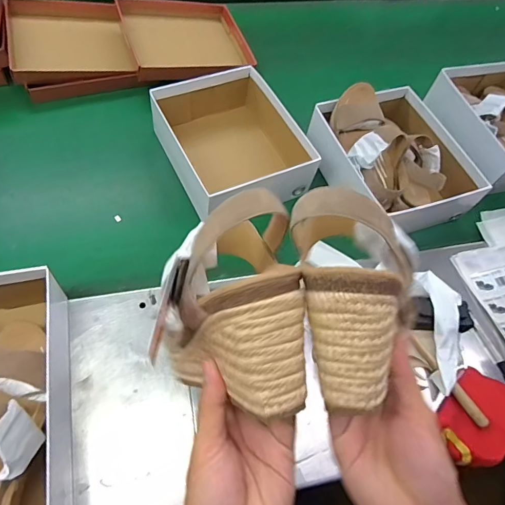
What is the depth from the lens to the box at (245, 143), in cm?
75.5
